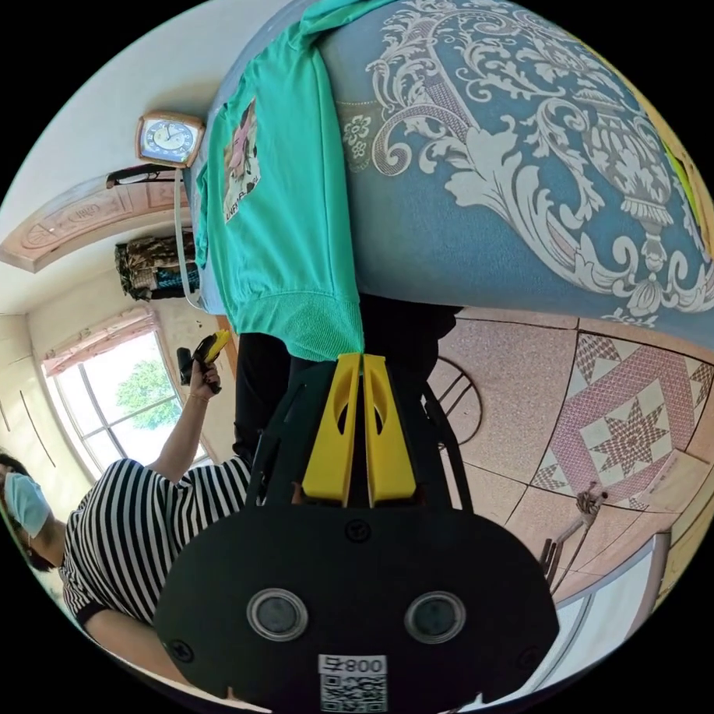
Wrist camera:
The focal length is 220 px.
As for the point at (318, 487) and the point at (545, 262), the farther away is the point at (545, 262).
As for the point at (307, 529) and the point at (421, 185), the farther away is the point at (421, 185).
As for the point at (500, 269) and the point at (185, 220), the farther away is the point at (185, 220).
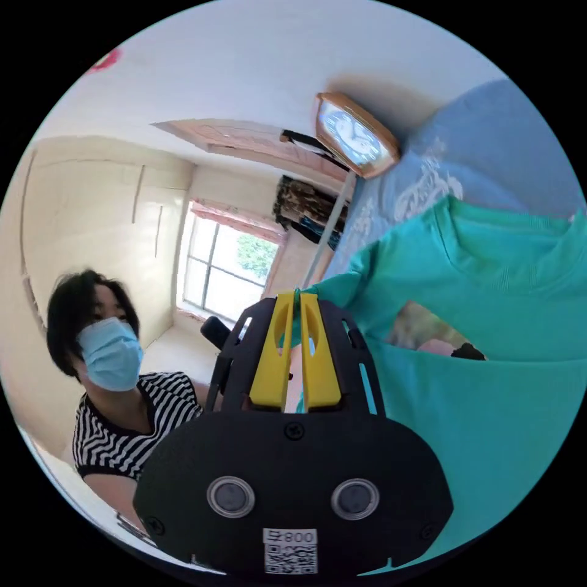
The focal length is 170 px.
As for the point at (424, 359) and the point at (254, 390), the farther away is the point at (424, 359).
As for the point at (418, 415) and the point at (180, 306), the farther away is the point at (180, 306).
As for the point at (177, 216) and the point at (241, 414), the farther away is the point at (177, 216).
